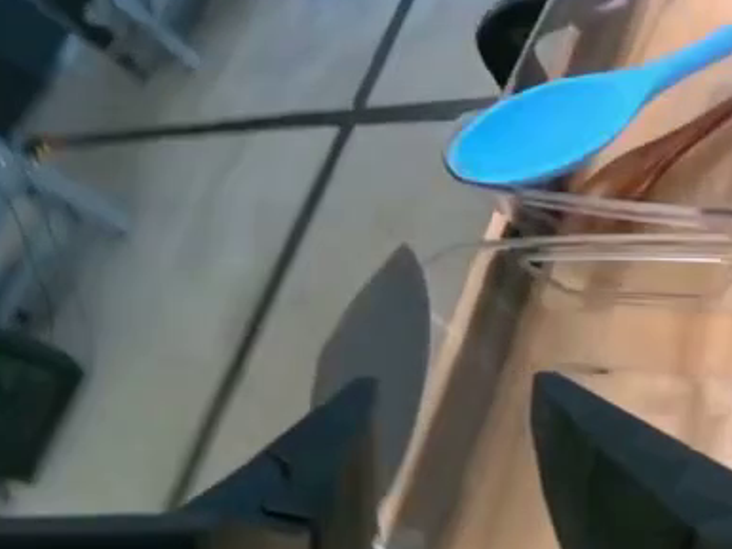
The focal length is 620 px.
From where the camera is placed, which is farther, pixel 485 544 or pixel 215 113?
pixel 215 113

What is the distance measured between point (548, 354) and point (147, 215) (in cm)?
261.3

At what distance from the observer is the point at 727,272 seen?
0.896 ft

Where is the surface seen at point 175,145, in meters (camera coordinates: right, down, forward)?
(-0.852, -0.581, 2.852)

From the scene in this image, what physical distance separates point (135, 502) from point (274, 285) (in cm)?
78.1

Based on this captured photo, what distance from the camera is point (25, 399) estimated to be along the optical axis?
7.554 ft

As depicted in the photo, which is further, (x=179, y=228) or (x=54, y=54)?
(x=54, y=54)

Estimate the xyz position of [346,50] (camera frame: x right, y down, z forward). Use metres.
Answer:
(-0.066, -0.826, 2.307)

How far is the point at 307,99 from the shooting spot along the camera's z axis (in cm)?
232.6

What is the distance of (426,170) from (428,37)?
561 mm

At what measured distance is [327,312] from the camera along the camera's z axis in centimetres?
171.8

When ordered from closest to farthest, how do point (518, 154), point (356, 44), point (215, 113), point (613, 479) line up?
1. point (613, 479)
2. point (518, 154)
3. point (356, 44)
4. point (215, 113)

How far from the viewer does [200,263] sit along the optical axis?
2269mm

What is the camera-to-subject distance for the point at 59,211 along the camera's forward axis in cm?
294.7

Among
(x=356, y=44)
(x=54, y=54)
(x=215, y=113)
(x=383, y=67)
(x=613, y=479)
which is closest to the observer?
(x=613, y=479)

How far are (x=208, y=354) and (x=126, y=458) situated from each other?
1.440ft

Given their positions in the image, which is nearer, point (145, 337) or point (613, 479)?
point (613, 479)

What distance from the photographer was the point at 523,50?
0.395 m

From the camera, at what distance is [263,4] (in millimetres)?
2960

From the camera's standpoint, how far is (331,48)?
7.824 feet

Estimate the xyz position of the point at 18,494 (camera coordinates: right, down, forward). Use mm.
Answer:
(-1297, 826, 2341)

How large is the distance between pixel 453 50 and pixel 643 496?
1993mm

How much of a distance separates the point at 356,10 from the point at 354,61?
30.9 centimetres
